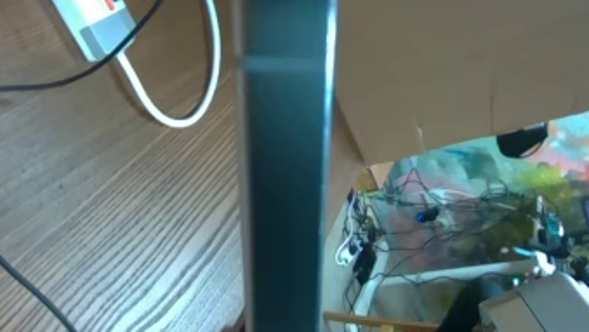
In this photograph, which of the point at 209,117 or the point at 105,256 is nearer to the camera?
the point at 105,256

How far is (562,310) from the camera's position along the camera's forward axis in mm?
136

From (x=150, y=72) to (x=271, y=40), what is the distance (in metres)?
0.559

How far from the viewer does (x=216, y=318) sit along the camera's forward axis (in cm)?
59.3

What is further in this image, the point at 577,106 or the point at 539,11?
the point at 577,106

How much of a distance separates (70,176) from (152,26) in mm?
202

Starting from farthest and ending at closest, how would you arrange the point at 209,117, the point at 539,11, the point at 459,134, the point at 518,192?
the point at 518,192 > the point at 459,134 > the point at 539,11 > the point at 209,117

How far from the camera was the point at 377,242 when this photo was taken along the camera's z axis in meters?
2.983

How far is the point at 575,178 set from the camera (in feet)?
7.859

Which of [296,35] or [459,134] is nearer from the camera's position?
[296,35]

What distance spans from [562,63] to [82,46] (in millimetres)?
609

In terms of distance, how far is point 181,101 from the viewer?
2.003 ft

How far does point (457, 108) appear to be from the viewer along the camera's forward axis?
0.863 meters

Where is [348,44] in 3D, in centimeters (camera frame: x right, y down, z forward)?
(8.2, -18.6, 87.3)

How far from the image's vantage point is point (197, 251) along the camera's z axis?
587 millimetres

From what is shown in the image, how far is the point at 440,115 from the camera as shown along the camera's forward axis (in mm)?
882

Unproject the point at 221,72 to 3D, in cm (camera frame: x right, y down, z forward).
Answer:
(-8.8, -11.2, 67.9)

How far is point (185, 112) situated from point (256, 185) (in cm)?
57.3

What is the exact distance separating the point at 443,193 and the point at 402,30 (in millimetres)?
1935

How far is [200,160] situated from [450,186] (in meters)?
2.175

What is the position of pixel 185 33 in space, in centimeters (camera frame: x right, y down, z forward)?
(-12.4, -14.8, 63.9)

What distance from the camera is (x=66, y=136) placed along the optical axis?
0.479 meters

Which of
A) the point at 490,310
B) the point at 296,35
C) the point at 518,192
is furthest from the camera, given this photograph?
the point at 518,192
